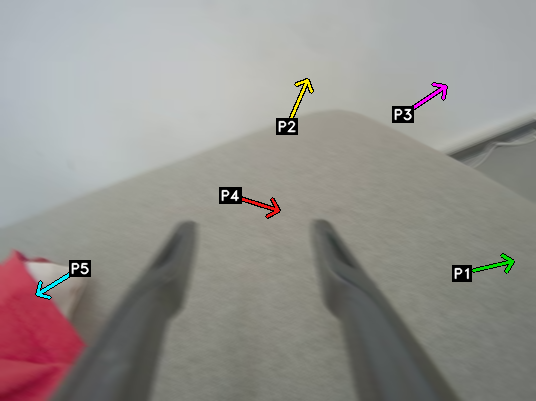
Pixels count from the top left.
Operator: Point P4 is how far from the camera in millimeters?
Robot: 250 mm
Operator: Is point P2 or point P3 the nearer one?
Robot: point P2
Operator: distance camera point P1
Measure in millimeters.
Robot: 172 mm
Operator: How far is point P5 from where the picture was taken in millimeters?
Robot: 160 mm
